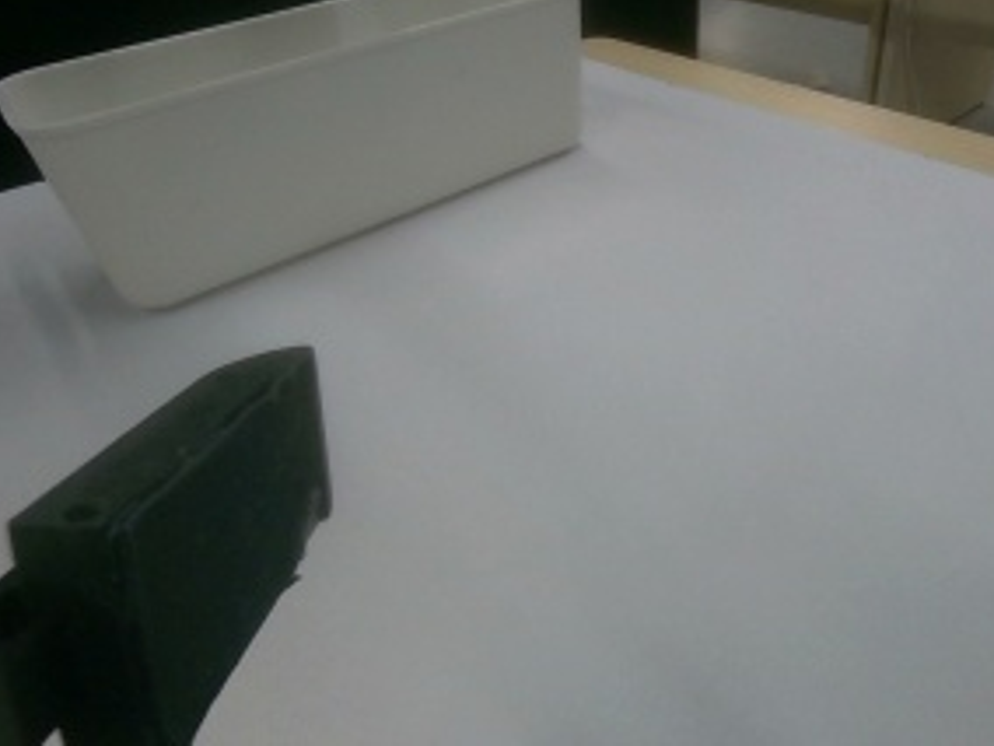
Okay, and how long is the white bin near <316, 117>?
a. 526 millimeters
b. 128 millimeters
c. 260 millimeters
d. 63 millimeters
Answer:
c. 260 millimeters
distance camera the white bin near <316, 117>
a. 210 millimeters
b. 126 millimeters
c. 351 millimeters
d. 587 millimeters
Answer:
c. 351 millimeters
